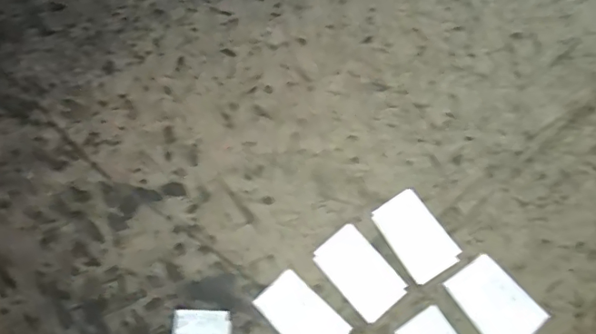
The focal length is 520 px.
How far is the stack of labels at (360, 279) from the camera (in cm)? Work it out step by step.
Edge pixels: (329, 238), (390, 307)
True size ≈ 10.0 cm
Apparent size = √((390 − 329)² + (307 − 238)²) = 92 px
Depth = focal length × true size / apparent size = 520 × 10.0 / 92 = 56.5 cm
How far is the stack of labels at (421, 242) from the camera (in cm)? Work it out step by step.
Edge pixels: (391, 198), (442, 271)
True size ≈ 10.0 cm
Apparent size = √((442 − 391)² + (271 − 198)²) = 89 px
Depth = focal length × true size / apparent size = 520 × 10.0 / 89 = 58.4 cm
